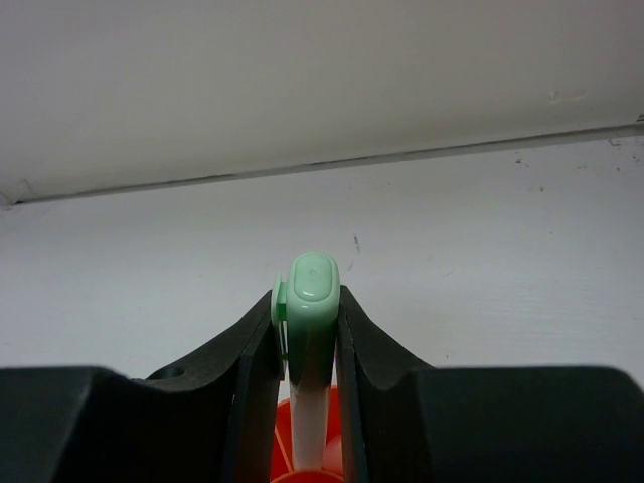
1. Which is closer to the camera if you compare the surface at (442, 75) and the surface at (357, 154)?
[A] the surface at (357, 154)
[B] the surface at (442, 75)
B
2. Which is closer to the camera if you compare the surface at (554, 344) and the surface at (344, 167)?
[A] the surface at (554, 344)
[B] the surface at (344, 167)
A
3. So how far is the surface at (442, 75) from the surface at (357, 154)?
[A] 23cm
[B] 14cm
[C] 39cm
B
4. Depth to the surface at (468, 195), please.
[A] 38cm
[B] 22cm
A
